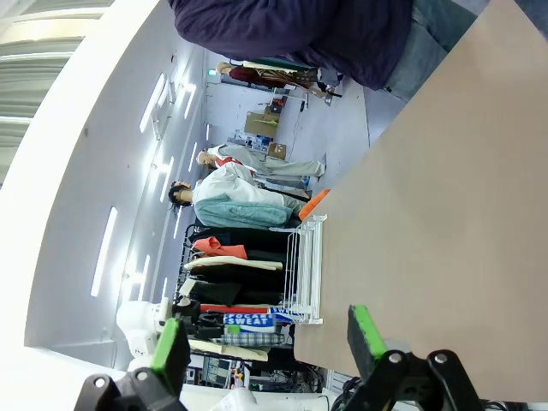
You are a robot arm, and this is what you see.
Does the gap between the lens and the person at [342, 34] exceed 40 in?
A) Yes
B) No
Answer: B
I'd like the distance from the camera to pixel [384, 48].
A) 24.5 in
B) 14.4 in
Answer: A
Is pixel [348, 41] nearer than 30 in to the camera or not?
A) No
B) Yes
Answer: B
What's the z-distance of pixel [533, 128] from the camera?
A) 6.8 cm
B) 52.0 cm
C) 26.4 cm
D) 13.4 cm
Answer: C
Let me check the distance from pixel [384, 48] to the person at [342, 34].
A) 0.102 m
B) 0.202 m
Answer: A
